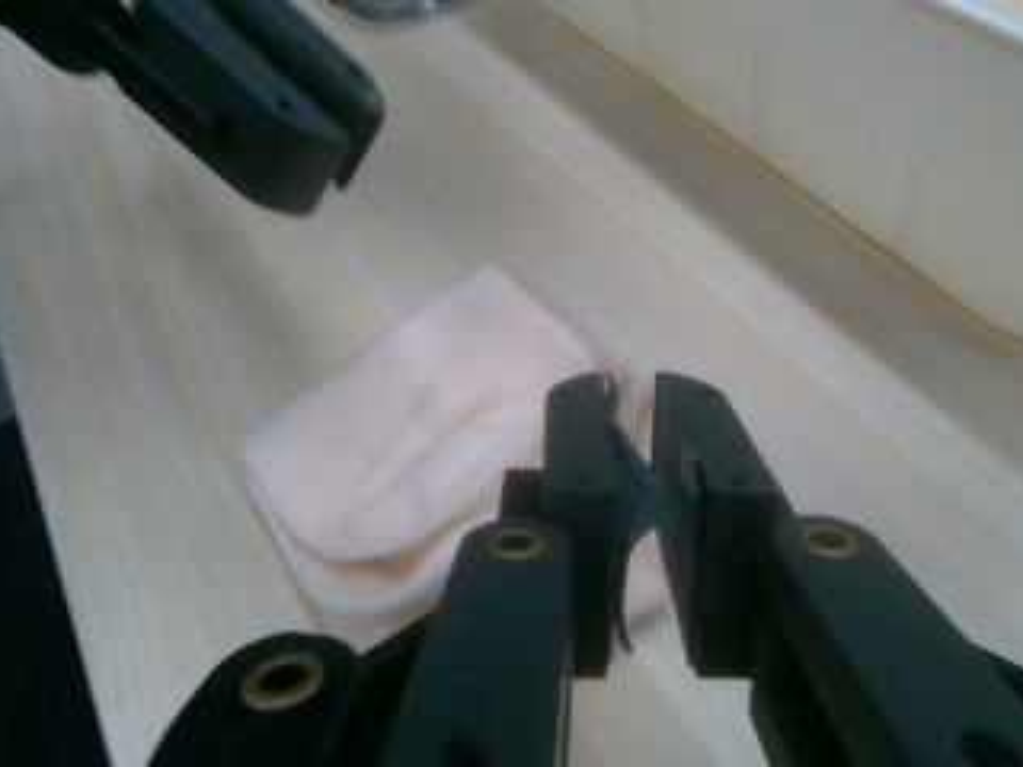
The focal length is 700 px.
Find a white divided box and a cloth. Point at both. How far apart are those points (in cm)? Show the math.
White divided box: at (1011, 132), depth ≈ 13.7 cm
Cloth: at (378, 458), depth ≈ 18.7 cm
Difference across the image ≈ 15.6 cm
Depth difference = 18.7 - 13.7 = 5.0 cm
Straight-line distance = √(difference across the image² + depth difference²) = √(15.6² + 5.0²) = 16.4 cm
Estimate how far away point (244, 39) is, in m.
0.129
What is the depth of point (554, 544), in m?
0.061
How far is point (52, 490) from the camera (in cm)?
19.8
